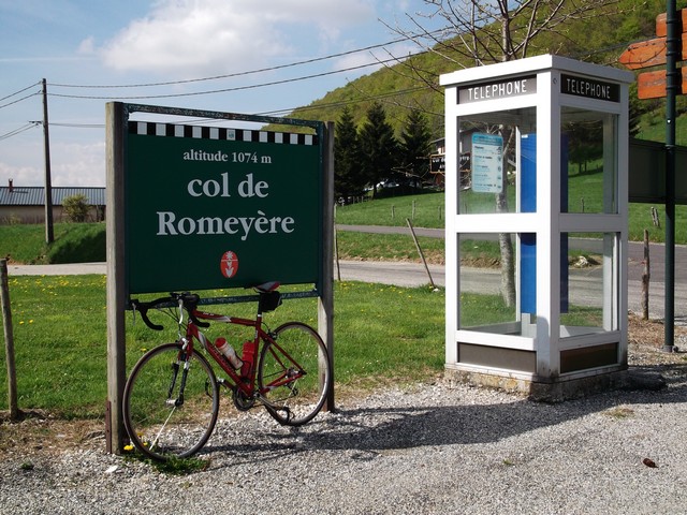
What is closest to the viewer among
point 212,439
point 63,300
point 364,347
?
point 212,439

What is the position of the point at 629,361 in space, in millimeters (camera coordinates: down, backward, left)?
(1167, -9039, -3222)

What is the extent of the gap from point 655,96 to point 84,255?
115 feet

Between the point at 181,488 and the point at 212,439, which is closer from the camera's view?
the point at 181,488

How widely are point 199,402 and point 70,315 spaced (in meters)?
6.72

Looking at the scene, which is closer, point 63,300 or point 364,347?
point 364,347

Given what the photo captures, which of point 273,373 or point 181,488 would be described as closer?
point 181,488

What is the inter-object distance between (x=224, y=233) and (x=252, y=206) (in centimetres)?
34

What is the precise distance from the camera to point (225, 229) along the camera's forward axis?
5.96 m

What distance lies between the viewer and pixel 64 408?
21.6ft

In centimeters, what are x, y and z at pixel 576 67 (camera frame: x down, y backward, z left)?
(-171, -721, -210)

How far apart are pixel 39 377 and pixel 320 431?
10.6ft

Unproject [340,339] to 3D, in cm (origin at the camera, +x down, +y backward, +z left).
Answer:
(102, -994, 3)

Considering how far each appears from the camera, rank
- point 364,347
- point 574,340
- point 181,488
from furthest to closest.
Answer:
point 364,347 > point 574,340 > point 181,488

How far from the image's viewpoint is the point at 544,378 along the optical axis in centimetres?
709

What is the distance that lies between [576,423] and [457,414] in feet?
3.06

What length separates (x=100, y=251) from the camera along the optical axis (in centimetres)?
4175

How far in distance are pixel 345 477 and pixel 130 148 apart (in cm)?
262

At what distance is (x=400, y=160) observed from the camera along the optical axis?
74.0 m

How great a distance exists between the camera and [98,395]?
6.98m

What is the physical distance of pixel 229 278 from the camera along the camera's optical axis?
19.7ft

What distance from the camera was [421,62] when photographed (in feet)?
48.9

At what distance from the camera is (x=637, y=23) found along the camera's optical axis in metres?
38.7
